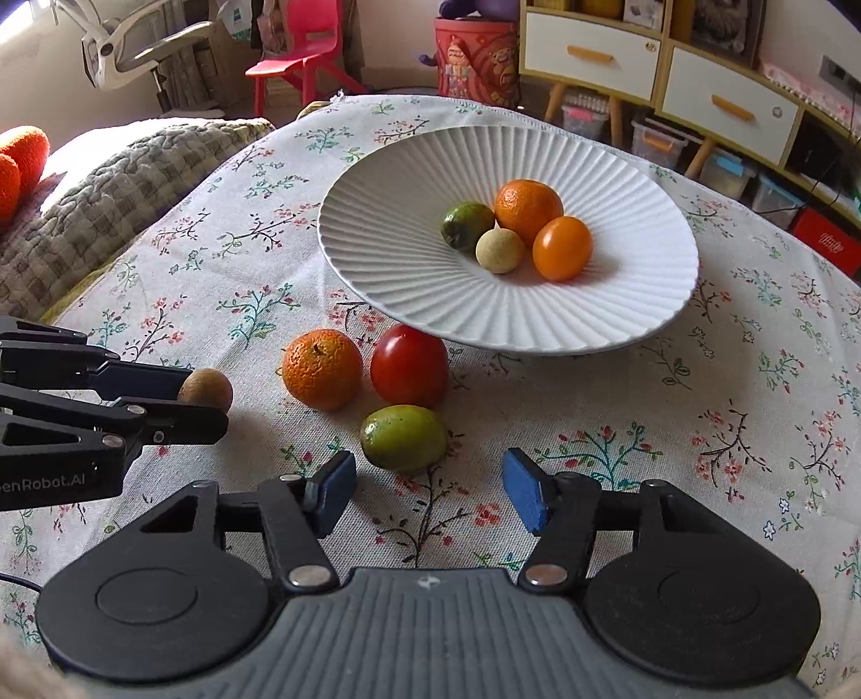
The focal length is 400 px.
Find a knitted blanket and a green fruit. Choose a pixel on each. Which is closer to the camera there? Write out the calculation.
Knitted blanket: pixel (108, 198), depth ≈ 27.0 cm
Green fruit: pixel (404, 437), depth ≈ 14.8 cm
Depths: 14.8 < 27.0
Answer: green fruit
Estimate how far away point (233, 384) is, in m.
0.188
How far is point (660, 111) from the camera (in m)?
0.751
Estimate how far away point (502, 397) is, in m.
0.178
